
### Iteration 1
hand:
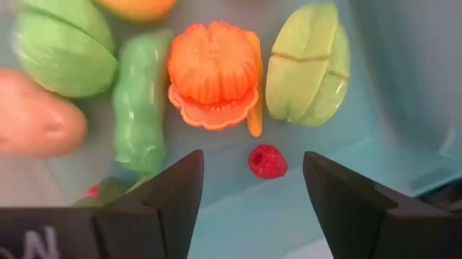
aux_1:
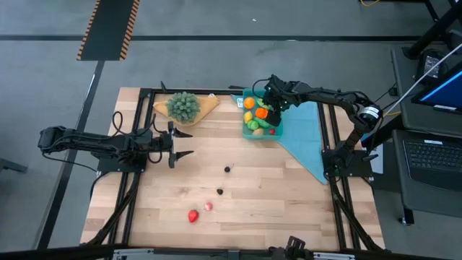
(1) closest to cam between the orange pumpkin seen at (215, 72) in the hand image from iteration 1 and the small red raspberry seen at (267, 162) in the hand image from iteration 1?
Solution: Depth-wise, of the orange pumpkin seen at (215, 72) in the hand image from iteration 1 and the small red raspberry seen at (267, 162) in the hand image from iteration 1, the nearer is the orange pumpkin.

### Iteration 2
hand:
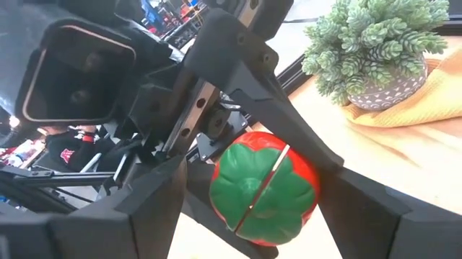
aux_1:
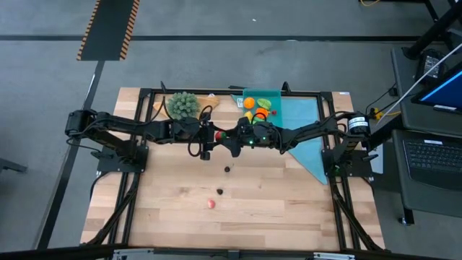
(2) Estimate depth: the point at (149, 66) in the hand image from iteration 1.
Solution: From the look of it, the point at (149, 66) in the hand image from iteration 1 is 12.6 centimeters from the camera.
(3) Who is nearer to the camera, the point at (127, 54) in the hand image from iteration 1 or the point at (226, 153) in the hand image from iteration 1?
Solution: For the point at (127, 54) in the hand image from iteration 1 versus the point at (226, 153) in the hand image from iteration 1, closer to the camera is the point at (127, 54) in the hand image from iteration 1.
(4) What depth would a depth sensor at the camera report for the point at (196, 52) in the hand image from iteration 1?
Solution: From the look of it, the point at (196, 52) in the hand image from iteration 1 is 12.5 centimeters from the camera.
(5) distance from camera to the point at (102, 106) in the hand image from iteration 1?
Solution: Relative to the camera, the point at (102, 106) in the hand image from iteration 1 sits at a depth of 15.5 centimeters.
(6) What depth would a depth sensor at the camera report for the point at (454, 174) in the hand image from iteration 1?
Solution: The z-distance from the camera to the point at (454, 174) in the hand image from iteration 1 is 11.9 centimeters.
